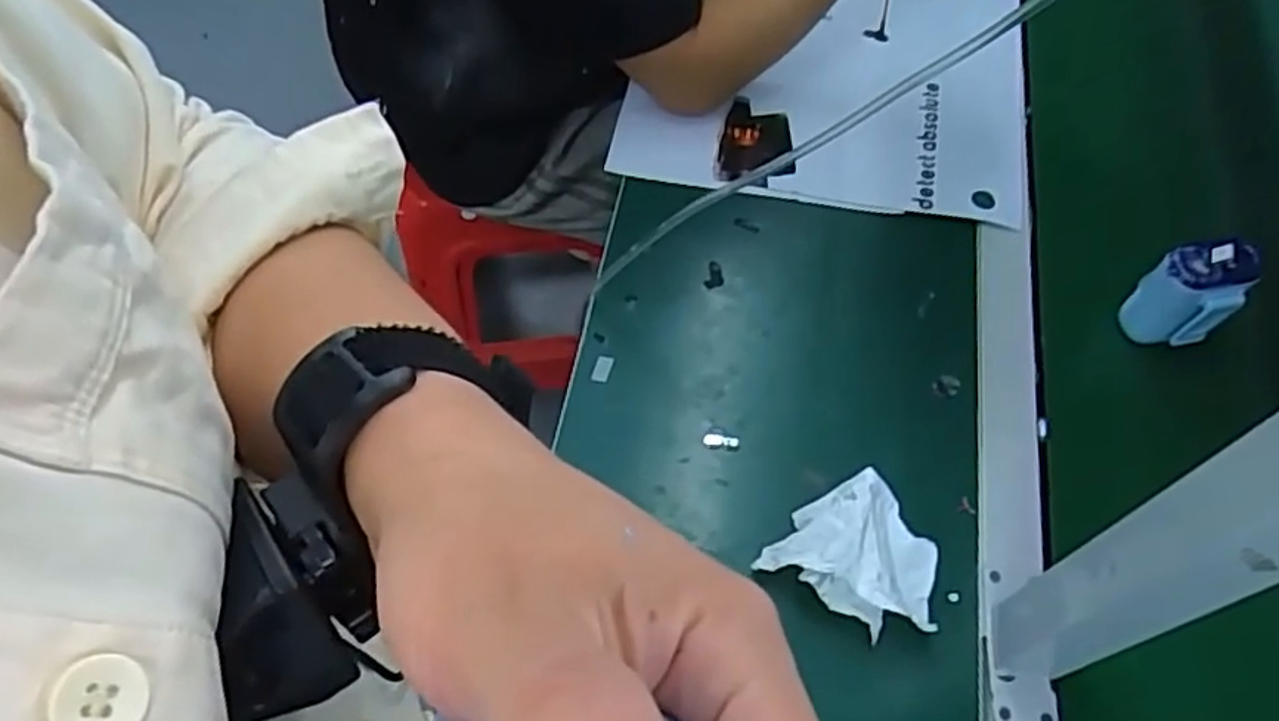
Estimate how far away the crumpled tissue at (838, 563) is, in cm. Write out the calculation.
Opposite edges: (796, 510), (937, 630)
True span ≈ 11.8 cm
Span in pixels = √((937 − 796)² + (630 − 510)²) = 185 px
Focal length ≈ 870 px
Distance from the camera = focal length × true span / span in pixels = 870 × 11.8 / 185 = 55.5 cm
